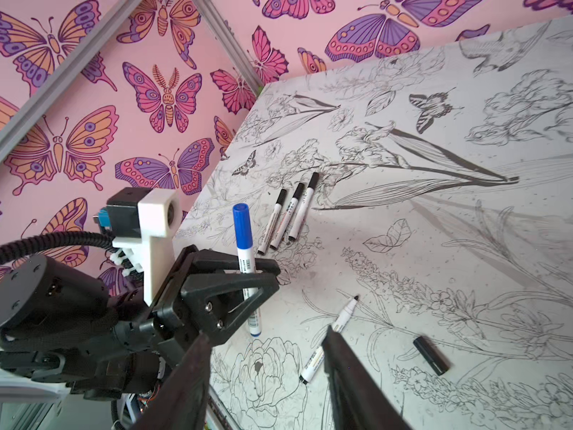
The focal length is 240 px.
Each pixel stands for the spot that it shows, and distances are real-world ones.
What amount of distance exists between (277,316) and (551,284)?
0.315 metres

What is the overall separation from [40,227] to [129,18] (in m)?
0.508

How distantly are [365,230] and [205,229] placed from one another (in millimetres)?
392

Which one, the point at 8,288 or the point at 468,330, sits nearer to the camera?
the point at 8,288

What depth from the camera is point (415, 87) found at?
466 millimetres

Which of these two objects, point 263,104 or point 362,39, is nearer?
point 362,39

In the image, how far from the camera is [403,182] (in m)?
0.390

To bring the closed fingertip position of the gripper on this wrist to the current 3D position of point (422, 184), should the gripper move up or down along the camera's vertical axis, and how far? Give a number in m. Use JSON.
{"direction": "up", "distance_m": 0.092}

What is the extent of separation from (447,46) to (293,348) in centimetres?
56.8

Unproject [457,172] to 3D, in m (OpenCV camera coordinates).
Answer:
(0.236, -0.056, 0.357)

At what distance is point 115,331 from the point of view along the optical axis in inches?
8.43

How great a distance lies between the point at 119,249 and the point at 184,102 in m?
0.617

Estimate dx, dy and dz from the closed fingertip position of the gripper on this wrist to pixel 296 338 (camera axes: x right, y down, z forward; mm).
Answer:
(22, 119, 263)

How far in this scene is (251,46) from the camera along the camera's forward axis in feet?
2.374

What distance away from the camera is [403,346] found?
296mm

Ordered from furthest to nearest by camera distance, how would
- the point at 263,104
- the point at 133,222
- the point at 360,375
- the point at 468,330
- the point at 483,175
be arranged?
the point at 263,104, the point at 483,175, the point at 468,330, the point at 133,222, the point at 360,375

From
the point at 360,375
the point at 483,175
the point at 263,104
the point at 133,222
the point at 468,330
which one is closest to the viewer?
the point at 360,375

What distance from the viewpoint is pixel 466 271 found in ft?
0.985

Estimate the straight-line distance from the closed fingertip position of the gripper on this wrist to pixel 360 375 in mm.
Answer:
37

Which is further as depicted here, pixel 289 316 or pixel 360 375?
pixel 289 316

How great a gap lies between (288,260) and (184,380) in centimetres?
36.4

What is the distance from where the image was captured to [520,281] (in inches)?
10.79

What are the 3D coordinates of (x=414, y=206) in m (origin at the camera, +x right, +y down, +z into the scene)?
(0.182, -0.012, 0.364)

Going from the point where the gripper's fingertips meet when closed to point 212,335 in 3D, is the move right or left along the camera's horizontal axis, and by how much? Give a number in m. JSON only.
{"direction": "left", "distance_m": 0.057}

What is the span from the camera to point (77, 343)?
0.639ft

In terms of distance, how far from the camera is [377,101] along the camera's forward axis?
49.9 centimetres

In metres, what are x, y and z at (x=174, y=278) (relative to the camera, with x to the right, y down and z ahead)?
(-0.101, 0.053, 0.211)
